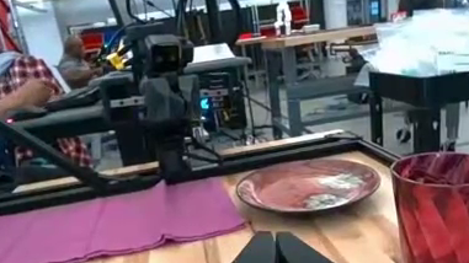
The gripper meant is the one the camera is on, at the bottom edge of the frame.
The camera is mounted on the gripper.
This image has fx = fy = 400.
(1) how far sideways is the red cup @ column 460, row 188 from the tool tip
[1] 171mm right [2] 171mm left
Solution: [1] 171mm right
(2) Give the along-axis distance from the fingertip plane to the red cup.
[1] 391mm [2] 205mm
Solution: [2] 205mm
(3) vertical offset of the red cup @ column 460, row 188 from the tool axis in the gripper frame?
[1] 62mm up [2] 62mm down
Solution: [2] 62mm down
